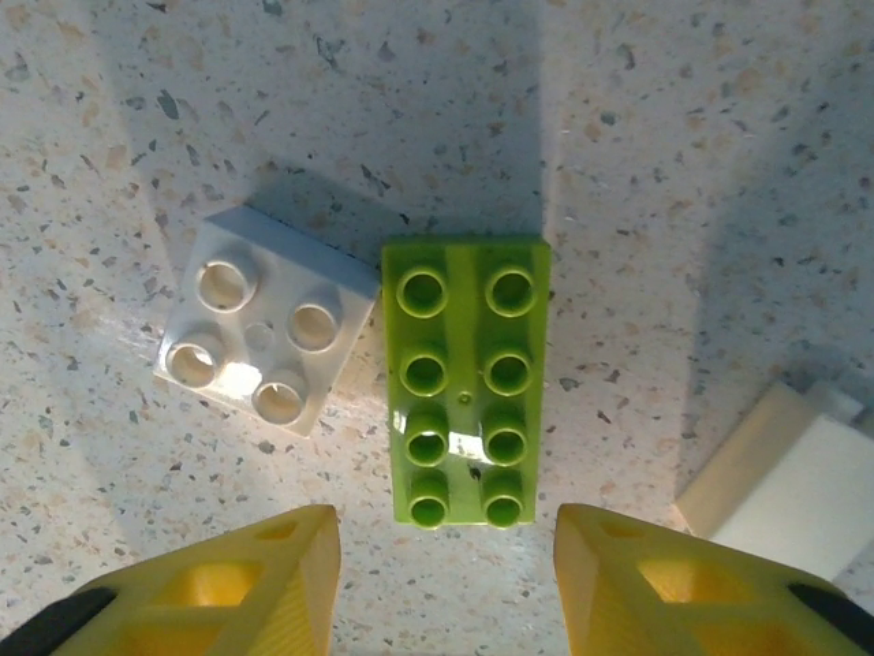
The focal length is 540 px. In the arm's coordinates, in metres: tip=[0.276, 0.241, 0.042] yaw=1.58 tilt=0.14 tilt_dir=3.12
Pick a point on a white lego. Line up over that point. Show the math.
White lego: pixel (268, 338)
Going straight down, the gripper lands at: (445, 466)
Offset right in the picture ≈ -0.032 m
Offset up in the picture ≈ 0.032 m
Picture right, in the arm's axes = (cos(yaw), sin(yaw)) = (cos(1.58), sin(1.58)) = (-0.009, 1.000)
Picture up, in the arm's axes = (-sin(yaw), cos(yaw)) = (-1.000, -0.009)
Move = offset right × picture right + offset up × picture up = -0.032 × (-0.009, 1.000) + 0.032 × (-1.000, -0.009) = (-0.032, -0.032) m
Target = tip + move = (0.276, 0.241) + (-0.032, -0.032) = (0.244, 0.209) m
Distance to move = √((-0.032)² + (-0.032)²) = 0.045 m
Already lined up (within 0.02 m)? 0.045 ≥ 0.02, so no
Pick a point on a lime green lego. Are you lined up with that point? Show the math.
Lime green lego: pixel (466, 380)
Going straight down, the gripper lands at: (445, 466)
Offset right in the picture ≈ 0.004 m
Offset up in the picture ≈ 0.020 m
Picture right, in the arm's axes = (cos(yaw), sin(yaw)) = (cos(1.58), sin(1.58)) = (-0.009, 1.000)
Picture up, in the arm's axes = (-sin(yaw), cos(yaw)) = (-1.000, -0.009)
Move = offset right × picture right + offset up × picture up = 0.004 × (-0.009, 1.000) + 0.020 × (-1.000, -0.009) = (-0.020, 0.004) m
Target = tip + move = (0.276, 0.241) + (-0.020, 0.004) = (0.256, 0.245) m
Distance to move = √((-0.020)² + 0.004²) = 0.02040 m
Lined up (within 0.02 m)? 0.02040 ≥ 0.02, so no
